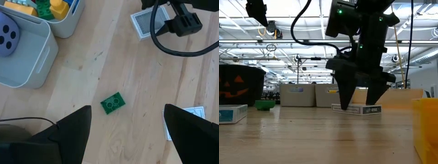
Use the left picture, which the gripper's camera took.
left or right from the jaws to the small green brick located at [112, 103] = left
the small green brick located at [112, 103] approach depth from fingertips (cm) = 19
